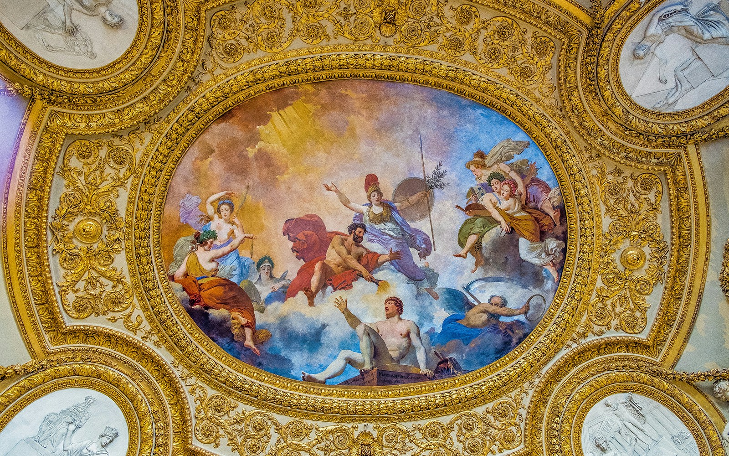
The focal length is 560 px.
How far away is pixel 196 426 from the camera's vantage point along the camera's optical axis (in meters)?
11.2

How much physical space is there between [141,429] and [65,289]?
9.82ft

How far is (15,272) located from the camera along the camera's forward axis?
10062 millimetres

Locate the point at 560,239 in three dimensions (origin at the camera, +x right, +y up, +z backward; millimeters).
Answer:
(4117, -244, -11836)

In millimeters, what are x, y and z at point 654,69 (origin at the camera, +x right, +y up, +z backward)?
(5405, 2942, -10508)

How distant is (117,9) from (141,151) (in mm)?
2561

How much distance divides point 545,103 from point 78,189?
912cm

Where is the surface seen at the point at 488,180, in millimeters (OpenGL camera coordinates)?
(2660, 1020, -12078)

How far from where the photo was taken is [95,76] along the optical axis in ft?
33.1

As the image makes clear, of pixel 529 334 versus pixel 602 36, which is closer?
pixel 602 36

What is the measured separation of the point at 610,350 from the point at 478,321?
268 centimetres

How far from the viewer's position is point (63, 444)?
9.98 m

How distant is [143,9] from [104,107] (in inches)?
75.6

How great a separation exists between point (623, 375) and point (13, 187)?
11.9m

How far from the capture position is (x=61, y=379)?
10297 mm

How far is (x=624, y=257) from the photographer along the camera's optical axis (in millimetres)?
11523

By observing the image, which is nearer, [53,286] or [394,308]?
[53,286]

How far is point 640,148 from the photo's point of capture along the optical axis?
432 inches

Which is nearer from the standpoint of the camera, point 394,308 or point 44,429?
point 44,429

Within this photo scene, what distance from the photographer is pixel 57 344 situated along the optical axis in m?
10.5

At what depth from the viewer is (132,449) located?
10406mm
